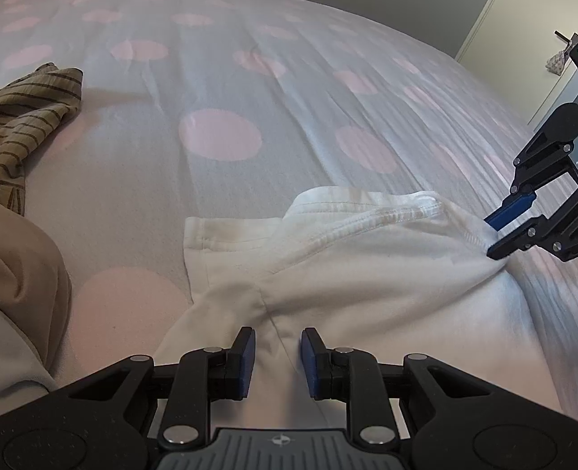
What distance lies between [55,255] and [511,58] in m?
2.084

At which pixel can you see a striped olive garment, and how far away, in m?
(18,136), 0.172 m

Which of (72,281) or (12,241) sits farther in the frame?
(72,281)

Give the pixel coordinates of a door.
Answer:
(548,24)

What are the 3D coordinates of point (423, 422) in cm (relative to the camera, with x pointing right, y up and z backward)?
(3.4, -4.5, -7.0)

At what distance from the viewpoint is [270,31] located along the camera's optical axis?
1.604ft

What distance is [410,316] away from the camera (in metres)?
0.192

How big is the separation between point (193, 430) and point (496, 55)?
2.116 metres

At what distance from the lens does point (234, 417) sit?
13.7 cm

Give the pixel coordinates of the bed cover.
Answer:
(206, 91)

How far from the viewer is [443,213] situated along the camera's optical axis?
0.762ft

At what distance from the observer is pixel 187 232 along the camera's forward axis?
0.616ft

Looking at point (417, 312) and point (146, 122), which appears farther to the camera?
point (146, 122)

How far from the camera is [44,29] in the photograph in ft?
1.059

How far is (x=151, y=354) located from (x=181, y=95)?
23.5 cm

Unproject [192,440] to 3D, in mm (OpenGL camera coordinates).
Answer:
(-19, -40, -57)

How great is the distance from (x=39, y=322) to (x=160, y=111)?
207 millimetres

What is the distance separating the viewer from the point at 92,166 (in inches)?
7.96

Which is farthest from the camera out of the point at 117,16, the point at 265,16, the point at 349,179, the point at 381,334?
the point at 265,16

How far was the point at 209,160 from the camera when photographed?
0.240 meters

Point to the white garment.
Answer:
(359, 271)
